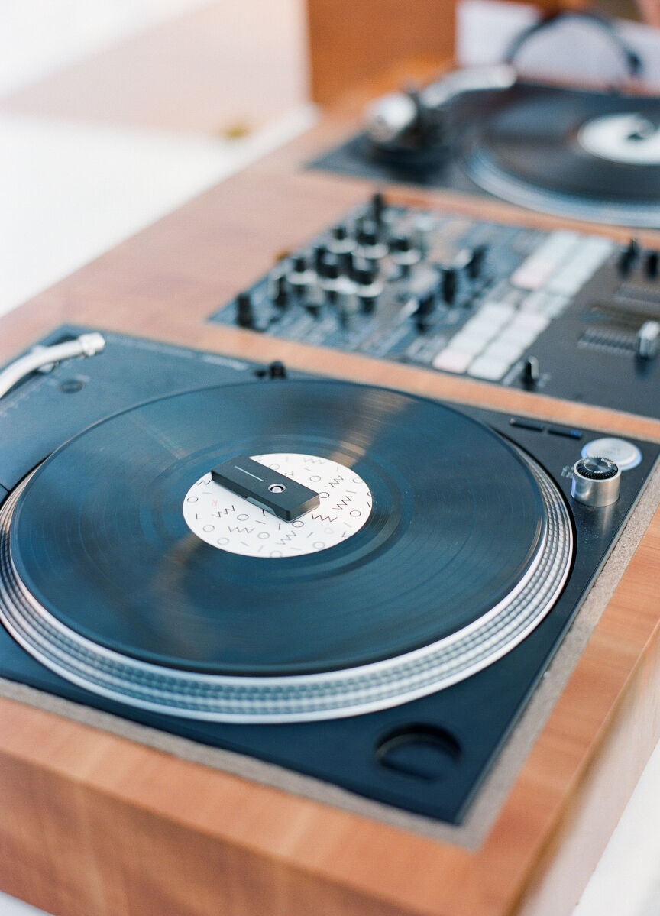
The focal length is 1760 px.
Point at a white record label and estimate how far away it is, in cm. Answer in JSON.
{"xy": [269, 529], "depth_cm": 92.8}
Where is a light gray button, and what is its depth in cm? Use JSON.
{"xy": [613, 451], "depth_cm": 103.5}
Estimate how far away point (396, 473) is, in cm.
97.1
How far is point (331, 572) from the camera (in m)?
0.894
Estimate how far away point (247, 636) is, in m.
0.857
